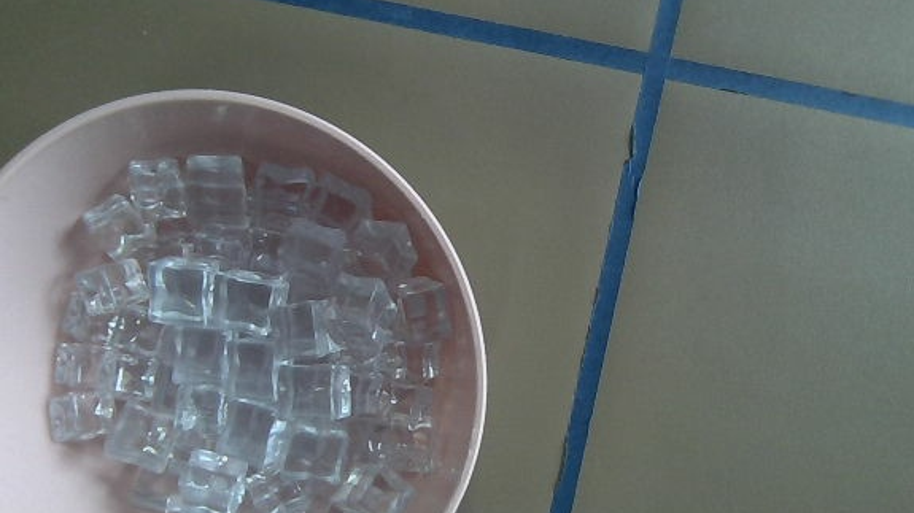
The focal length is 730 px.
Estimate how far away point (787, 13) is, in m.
0.34
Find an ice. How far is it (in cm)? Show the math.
Position in the image: (112, 285)
Opposite edges: (83, 296), (144, 276)
Span in pixels = √((144 - 83)² + (296 - 276)²) = 64 px
Actual span ≈ 2.7 cm
Depth = focal length · actual span / span in pixels = 730 · 2.7 / 64 = 30.8 cm
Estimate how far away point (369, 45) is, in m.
0.34
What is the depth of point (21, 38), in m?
0.35
